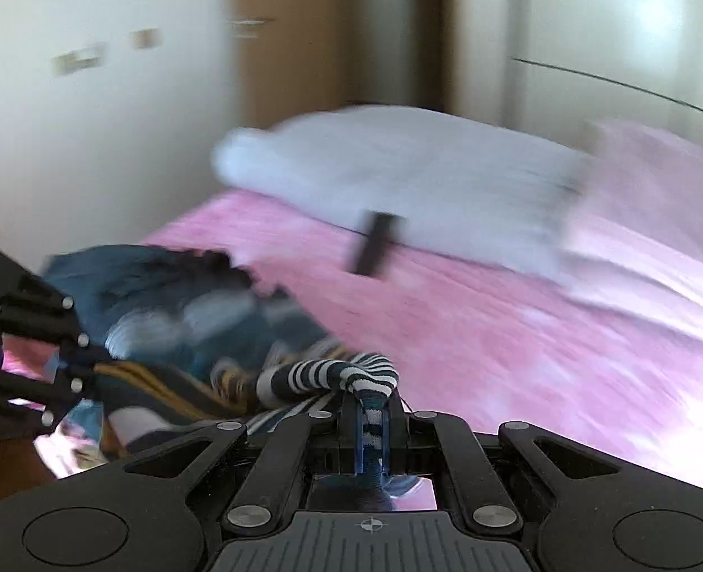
Operator: What's the distance from my viewpoint to point [453, 356]?
Robot: Looks like 56.3 cm.
Operator: Tell me the distance between the camera and point [196, 557].
Robot: Its depth is about 4.6 cm.
Operator: Between point [559, 500] and point [433, 271], which is at greater depth?
Robot: Farther: point [433, 271]
Operator: Depth to point [629, 315], please.
Robot: About 58.7 cm.
Operator: Please report the distance between the lens and point [354, 277].
Robot: I'd say 71.6 cm.
